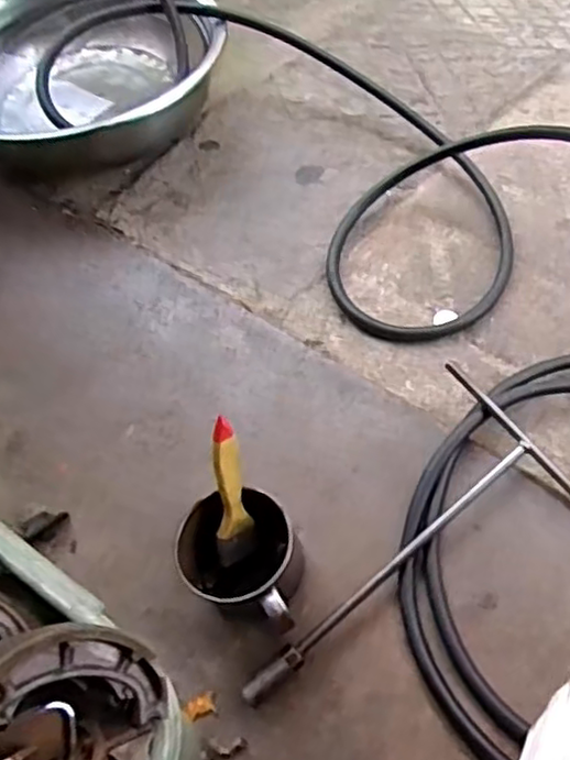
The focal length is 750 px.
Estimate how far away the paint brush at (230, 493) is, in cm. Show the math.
Edge pixels: (222, 414), (228, 566)
Real size parallel to the image plane ≈ 11.3 cm
Size in the image = √((228 - 222)² + (566 - 414)²) = 152 px
Distance = focal length × real size / size in the image = 750 × 11.3 / 152 = 55.8 cm
